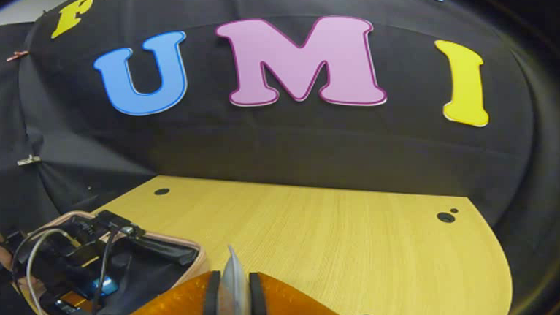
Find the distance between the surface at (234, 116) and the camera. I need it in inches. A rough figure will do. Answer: about 23 inches
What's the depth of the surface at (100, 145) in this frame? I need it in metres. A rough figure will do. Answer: about 0.61 metres
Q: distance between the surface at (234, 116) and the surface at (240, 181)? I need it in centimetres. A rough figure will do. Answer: about 26 centimetres
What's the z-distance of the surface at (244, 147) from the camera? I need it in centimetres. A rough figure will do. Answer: about 64 centimetres
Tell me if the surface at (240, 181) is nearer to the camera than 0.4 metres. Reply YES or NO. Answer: NO
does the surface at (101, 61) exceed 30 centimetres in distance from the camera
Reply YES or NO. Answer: YES
